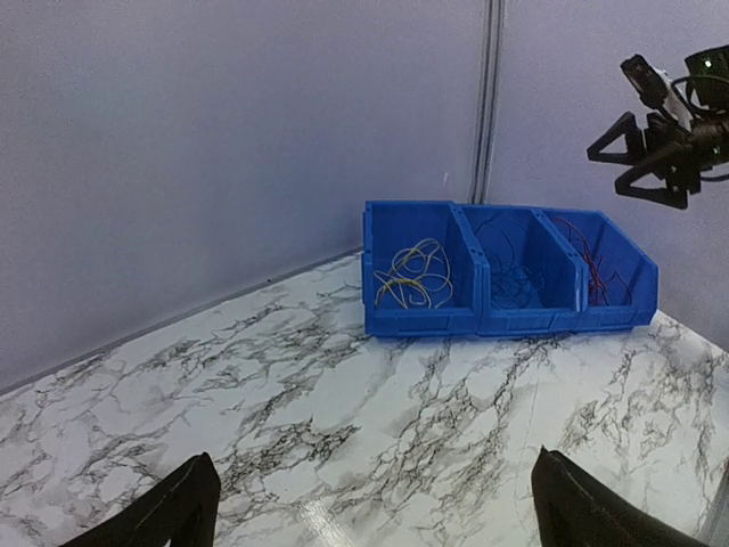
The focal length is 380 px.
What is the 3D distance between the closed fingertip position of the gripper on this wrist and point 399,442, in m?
0.33

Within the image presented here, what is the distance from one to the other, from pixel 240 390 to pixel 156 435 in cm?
12.4

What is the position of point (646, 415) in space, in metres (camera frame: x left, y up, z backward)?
(-0.361, -0.176, -0.396)

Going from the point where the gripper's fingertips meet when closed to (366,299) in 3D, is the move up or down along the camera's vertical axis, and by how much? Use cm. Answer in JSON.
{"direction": "up", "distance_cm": 3.0}

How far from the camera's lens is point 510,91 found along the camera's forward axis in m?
0.74

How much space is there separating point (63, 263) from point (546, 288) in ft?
2.43

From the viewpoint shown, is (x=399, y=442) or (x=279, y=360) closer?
(x=399, y=442)

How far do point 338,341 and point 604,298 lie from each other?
476 millimetres

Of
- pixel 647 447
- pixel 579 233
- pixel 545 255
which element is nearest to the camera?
pixel 647 447

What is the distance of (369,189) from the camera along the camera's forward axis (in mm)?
723

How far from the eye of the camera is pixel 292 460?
1.233 feet

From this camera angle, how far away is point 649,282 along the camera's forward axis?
1.624 feet

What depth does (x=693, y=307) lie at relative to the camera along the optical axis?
21.47 inches

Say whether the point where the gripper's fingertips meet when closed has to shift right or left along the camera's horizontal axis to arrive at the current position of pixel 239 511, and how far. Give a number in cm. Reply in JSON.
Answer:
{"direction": "left", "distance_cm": 13.3}

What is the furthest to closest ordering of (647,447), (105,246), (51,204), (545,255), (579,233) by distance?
(579,233) > (545,255) > (105,246) > (51,204) > (647,447)

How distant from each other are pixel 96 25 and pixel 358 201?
21.13 inches

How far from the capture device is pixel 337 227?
0.72 m

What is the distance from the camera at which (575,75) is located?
0.60 metres

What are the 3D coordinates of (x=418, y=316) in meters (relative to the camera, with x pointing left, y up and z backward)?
(-0.060, -0.045, -0.490)

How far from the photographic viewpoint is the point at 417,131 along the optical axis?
72.5 cm

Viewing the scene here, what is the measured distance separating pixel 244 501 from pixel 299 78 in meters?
0.57

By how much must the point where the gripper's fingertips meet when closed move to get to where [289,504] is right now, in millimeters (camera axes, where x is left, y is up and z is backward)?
(83, -169, -241)

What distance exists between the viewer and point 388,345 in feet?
1.72

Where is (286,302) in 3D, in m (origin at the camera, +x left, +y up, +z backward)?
(0.136, -0.034, -0.604)

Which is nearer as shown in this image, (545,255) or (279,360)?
(279,360)

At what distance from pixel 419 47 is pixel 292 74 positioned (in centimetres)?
26.7

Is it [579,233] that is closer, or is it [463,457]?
[463,457]
